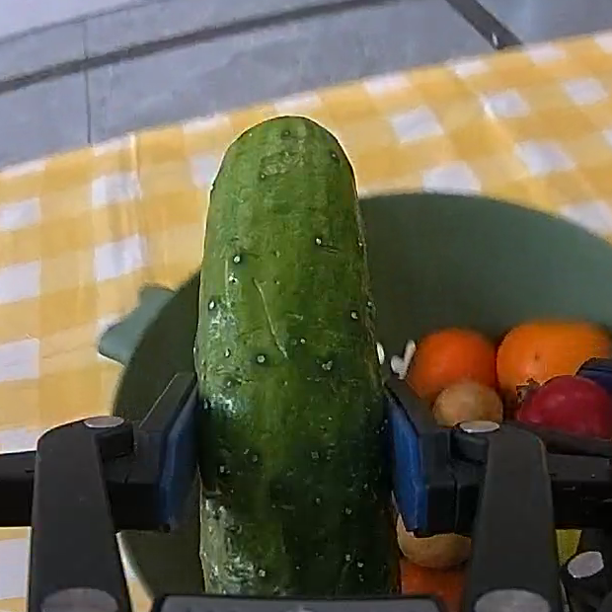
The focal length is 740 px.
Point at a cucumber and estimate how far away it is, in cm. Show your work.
Position in the image: (286, 348)
Endpoints: (195, 363), (378, 354)
Size in the image = sqrt((378 - 195)^2 + (363 - 354)^2) = 183 px
Actual size: about 3.4 cm
Depth = focal length * actual size / size in the image = 740 * 3.4 / 183 = 13.7 cm
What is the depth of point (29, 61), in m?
1.447
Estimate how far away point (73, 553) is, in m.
0.070
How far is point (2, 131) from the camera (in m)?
1.268
